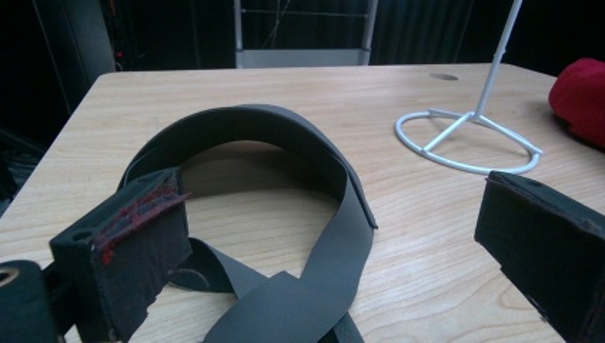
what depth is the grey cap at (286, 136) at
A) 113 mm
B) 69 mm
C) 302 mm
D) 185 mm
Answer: D
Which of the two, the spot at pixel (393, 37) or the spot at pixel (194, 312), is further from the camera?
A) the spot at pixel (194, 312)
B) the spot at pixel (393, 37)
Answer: B
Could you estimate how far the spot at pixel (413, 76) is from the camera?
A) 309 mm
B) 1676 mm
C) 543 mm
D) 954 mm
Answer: C
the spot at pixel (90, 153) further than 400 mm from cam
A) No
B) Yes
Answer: A
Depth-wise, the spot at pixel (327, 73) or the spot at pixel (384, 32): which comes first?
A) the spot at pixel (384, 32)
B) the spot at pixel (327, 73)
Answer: B
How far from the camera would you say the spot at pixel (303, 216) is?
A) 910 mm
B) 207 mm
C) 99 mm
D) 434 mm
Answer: B
